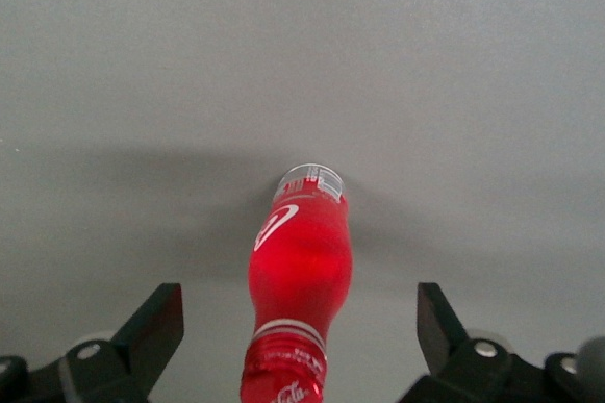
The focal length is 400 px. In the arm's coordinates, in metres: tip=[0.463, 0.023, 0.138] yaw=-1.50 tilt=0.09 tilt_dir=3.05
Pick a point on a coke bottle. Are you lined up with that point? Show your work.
Coke bottle: at (299, 290)
Spot straight below the gripper: (295, 291)
Error right in the image ≈ 0.002 m
Error up in the image ≈ 0.007 m
Image right, in the arm's axes = (cos(yaw), sin(yaw)) = (cos(-1.50), sin(-1.50)) = (0.071, -0.997)
Image up, in the arm's axes = (-sin(yaw), cos(yaw)) = (0.997, 0.071)
Move = error right × image right + error up × image up = 0.002 × (0.071, -0.997) + 0.007 × (0.997, 0.071) = (0.007, -0.001) m
Goal = tip + move = (0.463, 0.023) + (0.007, -0.001) = (0.470, 0.022) m
Length of the move = √(0.007² + (-0.001)²) = 0.007 m
Lined up (within 0.02 m)? 0.007 < 0.02, so yes
